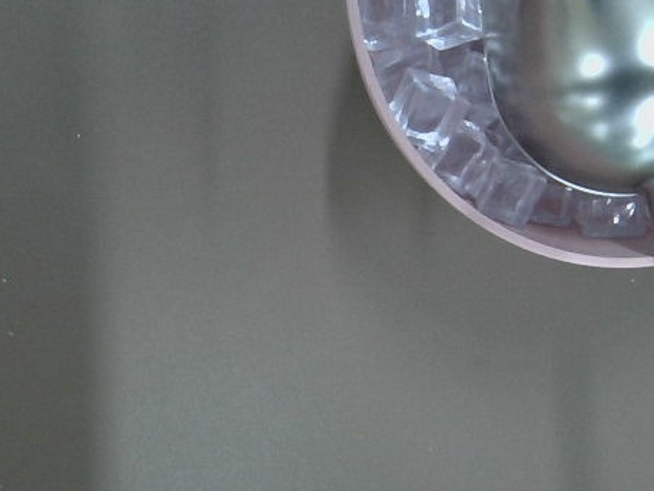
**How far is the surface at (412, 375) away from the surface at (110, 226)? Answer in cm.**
16.3 centimeters.

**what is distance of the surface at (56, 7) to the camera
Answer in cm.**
29.6 centimeters.

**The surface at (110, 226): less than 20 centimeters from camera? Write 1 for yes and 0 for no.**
0

